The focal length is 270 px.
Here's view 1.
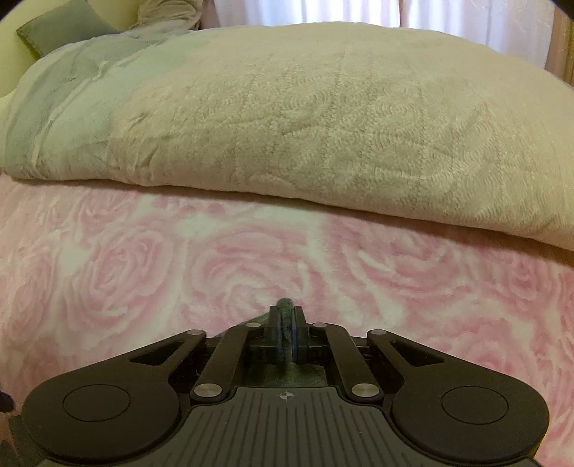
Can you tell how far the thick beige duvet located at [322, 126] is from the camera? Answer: About 7.1 inches.
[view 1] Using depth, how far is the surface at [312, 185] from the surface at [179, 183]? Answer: About 4.9 inches.
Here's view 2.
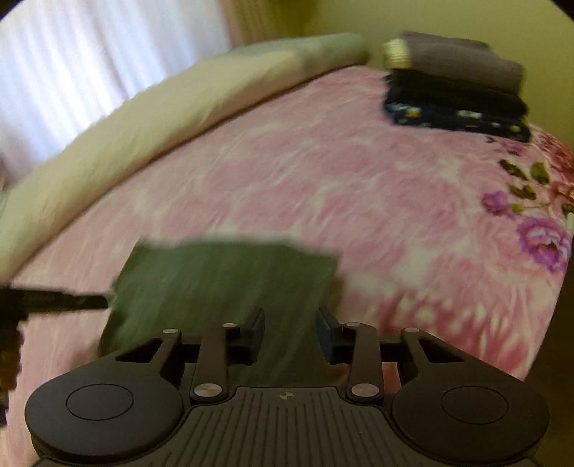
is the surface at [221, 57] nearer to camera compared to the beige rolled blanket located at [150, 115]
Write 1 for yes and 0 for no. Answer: 0
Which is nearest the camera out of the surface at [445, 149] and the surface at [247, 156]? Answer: The surface at [445, 149].
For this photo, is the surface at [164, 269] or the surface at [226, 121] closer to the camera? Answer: The surface at [164, 269].
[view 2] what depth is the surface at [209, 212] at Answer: About 15.1 inches.
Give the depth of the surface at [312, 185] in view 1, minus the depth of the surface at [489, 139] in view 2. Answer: -6.9 inches.
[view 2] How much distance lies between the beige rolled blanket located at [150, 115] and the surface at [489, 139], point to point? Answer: About 31.3 inches.
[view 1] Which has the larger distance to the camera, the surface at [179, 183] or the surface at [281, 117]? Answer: The surface at [179, 183].
